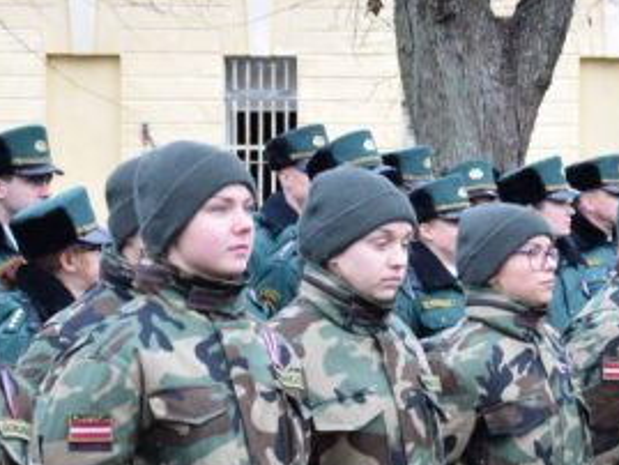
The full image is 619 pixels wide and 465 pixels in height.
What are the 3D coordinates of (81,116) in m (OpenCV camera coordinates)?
(-2.69, -1.38, 25.68)

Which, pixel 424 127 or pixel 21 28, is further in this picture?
pixel 21 28

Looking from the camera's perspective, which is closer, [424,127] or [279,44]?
[424,127]

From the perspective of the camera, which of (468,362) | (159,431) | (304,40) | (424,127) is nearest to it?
(159,431)

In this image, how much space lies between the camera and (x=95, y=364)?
16.8ft

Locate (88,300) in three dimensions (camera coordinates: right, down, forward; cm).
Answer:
(-65, 20, 637)

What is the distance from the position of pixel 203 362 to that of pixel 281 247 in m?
3.62

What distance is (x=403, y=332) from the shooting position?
5850 mm

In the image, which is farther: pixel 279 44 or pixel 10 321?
pixel 279 44

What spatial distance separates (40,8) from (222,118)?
2468 millimetres

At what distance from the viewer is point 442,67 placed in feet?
35.3

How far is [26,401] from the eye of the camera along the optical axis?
4960 mm

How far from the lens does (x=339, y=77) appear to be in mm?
25430

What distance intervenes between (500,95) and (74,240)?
420 centimetres

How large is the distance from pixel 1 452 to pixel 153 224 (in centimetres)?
79

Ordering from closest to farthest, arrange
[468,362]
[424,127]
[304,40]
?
[468,362] → [424,127] → [304,40]

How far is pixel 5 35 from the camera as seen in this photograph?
25.5 metres

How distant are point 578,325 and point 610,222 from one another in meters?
3.60

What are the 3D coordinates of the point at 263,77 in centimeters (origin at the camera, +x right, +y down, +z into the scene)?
(-54, -186, 2570)

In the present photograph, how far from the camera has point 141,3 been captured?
25.4m

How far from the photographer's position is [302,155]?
9.67 m

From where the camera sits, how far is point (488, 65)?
1088 centimetres

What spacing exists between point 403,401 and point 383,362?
0.12 meters
